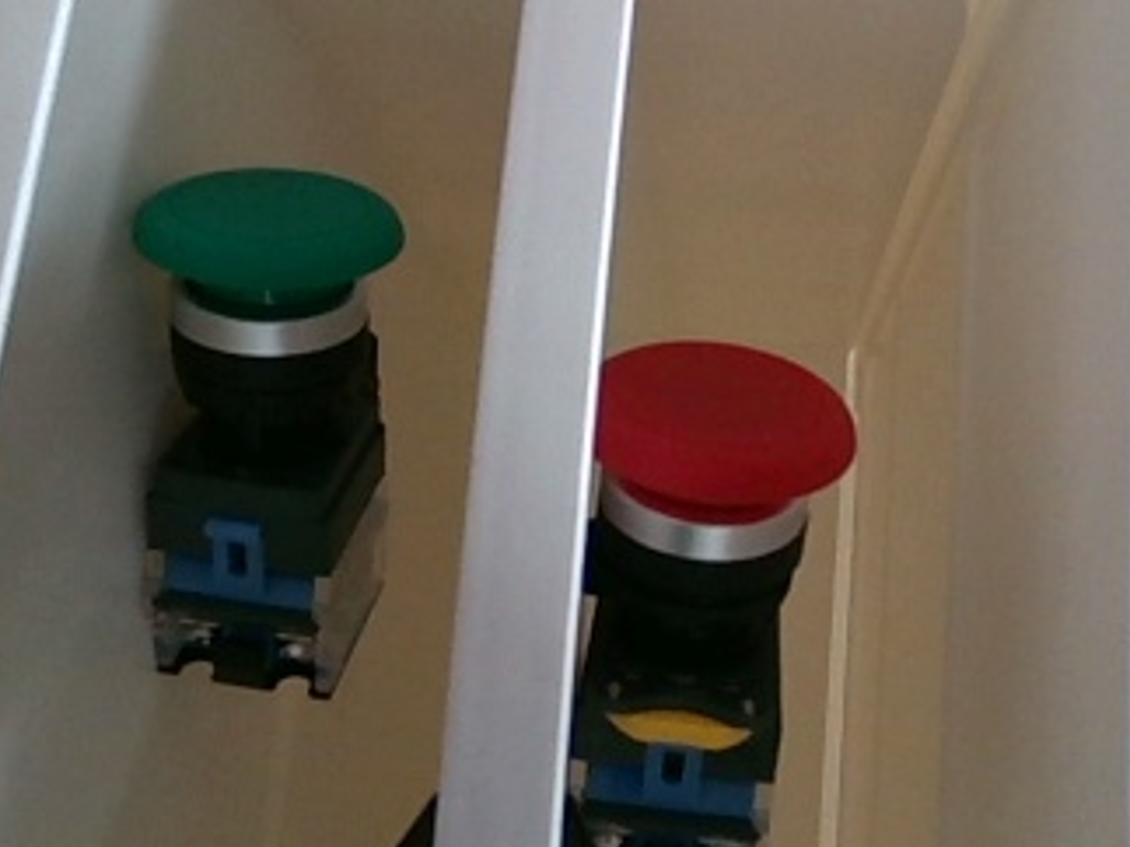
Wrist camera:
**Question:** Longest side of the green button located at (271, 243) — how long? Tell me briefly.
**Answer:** Around 4 cm long.

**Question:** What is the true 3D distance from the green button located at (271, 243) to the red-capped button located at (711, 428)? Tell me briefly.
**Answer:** approx 7 cm

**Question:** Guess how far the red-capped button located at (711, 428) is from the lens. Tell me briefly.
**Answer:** Roughly 18 cm from the viewpoint.

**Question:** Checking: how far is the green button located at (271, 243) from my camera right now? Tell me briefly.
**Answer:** Somewhere near 19 cm.

